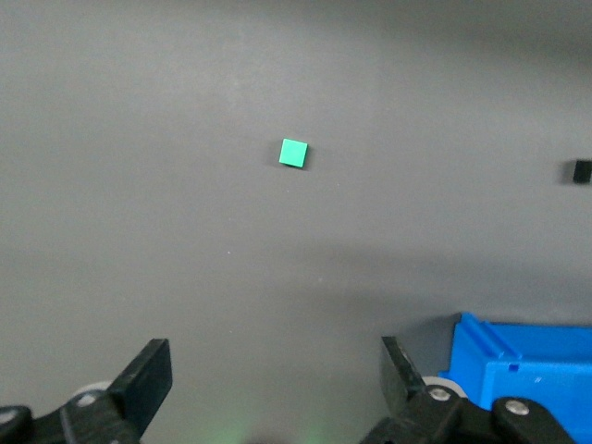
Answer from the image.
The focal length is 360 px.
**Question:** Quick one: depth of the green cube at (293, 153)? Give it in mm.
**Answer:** 531mm

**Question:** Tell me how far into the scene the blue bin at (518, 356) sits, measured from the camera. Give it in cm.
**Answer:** 47.3cm

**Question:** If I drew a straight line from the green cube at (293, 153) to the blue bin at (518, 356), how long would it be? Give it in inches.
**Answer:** 16.4in

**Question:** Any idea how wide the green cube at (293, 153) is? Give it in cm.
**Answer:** 3.8cm

